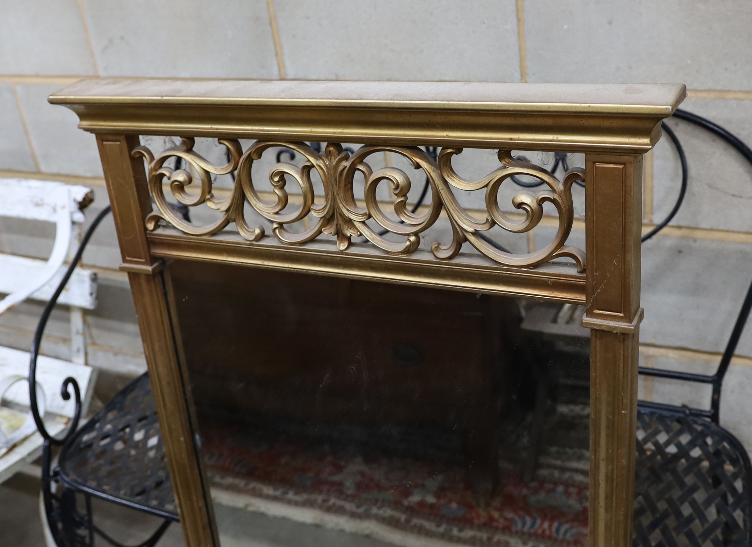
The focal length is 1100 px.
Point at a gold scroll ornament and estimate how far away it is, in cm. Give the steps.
Position in the image: (351, 212)
Edge pixels: (152, 182), (573, 216)
Size in the image = √((573 − 152)² + (216 − 182)²) = 422 px
True size ≈ 48.9 cm
Depth = focal length × true size / size in the image = 1100 × 48.9 / 422 = 127.5 cm
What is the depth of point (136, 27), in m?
1.945
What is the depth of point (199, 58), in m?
1.905
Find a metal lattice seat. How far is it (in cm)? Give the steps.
Position in the image: (122, 454)
Edge pixels: (113, 398), (131, 506)
Size in the image = √((131 − 113)² + (506 − 398)²) = 109 px
True size ≈ 18.5 cm
Depth = focal length × true size / size in the image = 1100 × 18.5 / 109 = 186.7 cm
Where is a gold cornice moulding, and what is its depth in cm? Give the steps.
Position in the image: (383, 110)
Edge pixels: (53, 101), (667, 114)
Size in the image = √((667 − 53)² + (114 − 101)²) = 614 px
True size ≈ 67.3 cm
Depth = focal length × true size / size in the image = 1100 × 67.3 / 614 = 120.6 cm
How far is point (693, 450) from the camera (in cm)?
164.6
